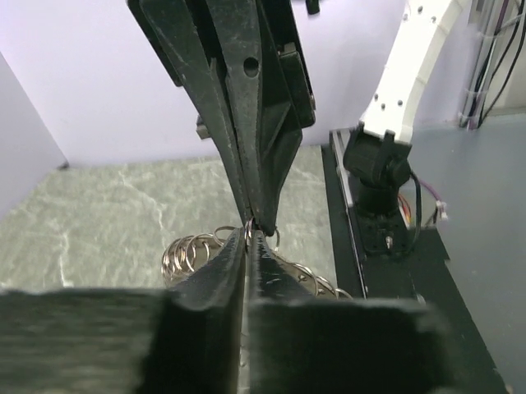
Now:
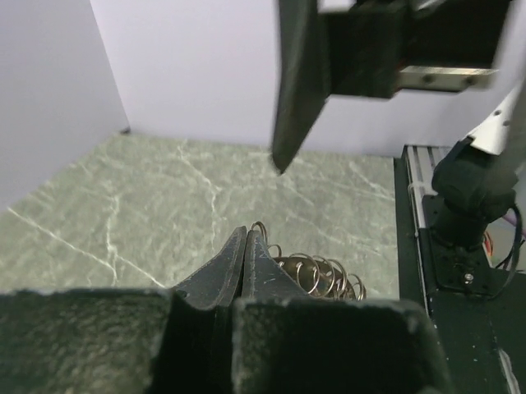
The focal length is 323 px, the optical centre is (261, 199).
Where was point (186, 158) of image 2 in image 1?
[129, 181]
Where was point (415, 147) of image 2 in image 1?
[339, 132]
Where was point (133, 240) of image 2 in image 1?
[88, 271]
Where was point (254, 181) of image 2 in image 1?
[196, 192]
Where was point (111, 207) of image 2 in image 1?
[60, 245]
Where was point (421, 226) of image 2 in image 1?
[349, 203]
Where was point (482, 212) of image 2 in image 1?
[388, 182]
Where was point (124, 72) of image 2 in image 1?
[49, 109]
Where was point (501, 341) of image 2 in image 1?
[418, 287]
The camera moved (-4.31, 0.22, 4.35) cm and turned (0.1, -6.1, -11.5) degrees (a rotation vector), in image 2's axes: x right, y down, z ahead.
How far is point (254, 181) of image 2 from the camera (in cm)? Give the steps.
Same point in image 1: (196, 192)
Lens distortion: small
Without the rotation = (196, 192) rotated by (-0.1, 6.1, 11.5) degrees = (234, 183)
Disparity in x = 234 − 254 = -20 px
Pixels from centre = 234 − 261 = -27 px
Depth = (focal length × move right − pixels from centre × move ahead) ÷ disparity = (323 × (-4.31) − (-27) × 4.35) ÷ (-20) = (-1392.13 − (-117.45)) ÷ (-20) = -1274.68 ÷ (-20) = 63.7 cm
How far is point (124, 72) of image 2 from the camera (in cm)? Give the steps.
Same point in image 1: (49, 109)
Lens distortion: small
Without the rotation = (49, 109) rotated by (-0.1, 6.1, 11.5) degrees = (115, 80)
Disparity in x = 115 − 124 = -9 px, too small to triangulate
Depth ≈ 78.9 cm
